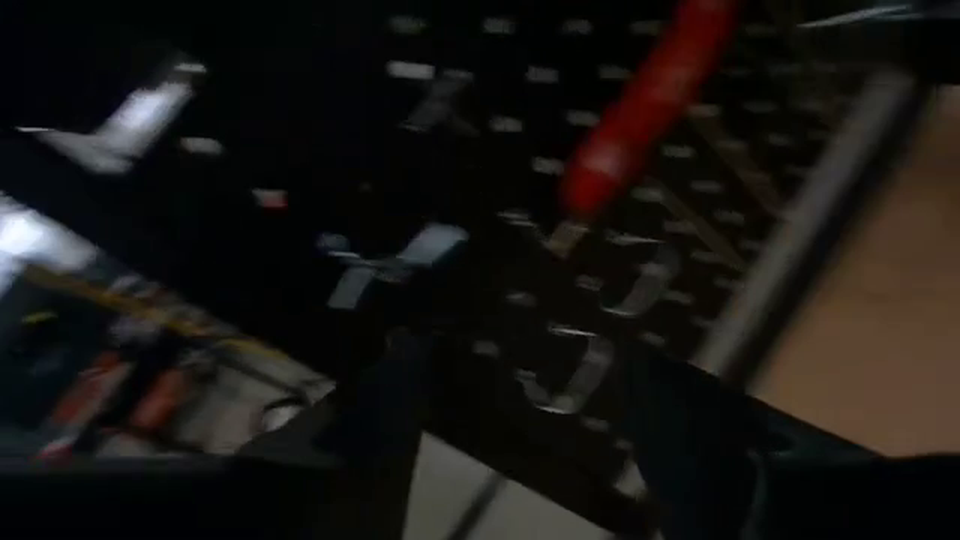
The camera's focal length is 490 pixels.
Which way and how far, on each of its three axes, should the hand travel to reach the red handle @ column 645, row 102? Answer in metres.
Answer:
0.068m right, 0.054m up, 0.152m forward.
